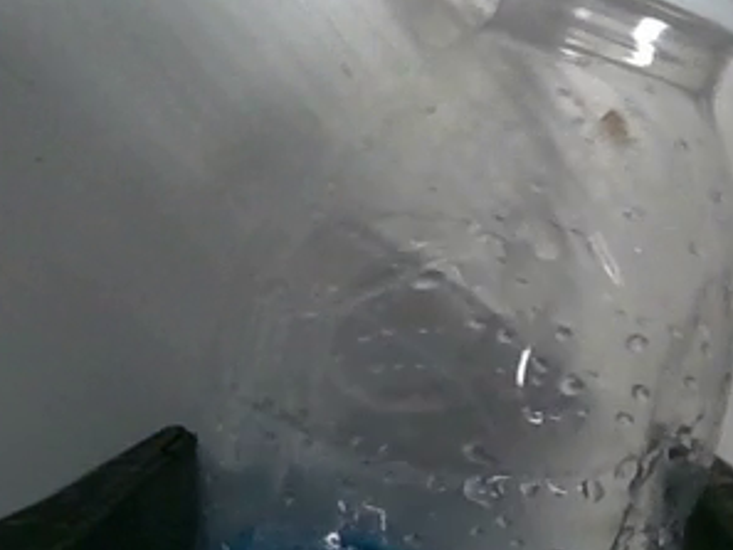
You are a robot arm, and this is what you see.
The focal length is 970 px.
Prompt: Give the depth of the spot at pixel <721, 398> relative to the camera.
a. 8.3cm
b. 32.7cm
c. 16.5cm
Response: c

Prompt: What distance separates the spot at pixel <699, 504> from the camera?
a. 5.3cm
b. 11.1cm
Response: b

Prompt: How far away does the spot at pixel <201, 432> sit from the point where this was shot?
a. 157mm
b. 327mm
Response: a

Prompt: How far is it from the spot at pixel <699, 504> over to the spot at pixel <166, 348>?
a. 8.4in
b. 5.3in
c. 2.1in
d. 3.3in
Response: d

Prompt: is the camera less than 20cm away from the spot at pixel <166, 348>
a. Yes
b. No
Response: a

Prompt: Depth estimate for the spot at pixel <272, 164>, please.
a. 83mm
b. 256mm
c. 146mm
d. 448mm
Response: c

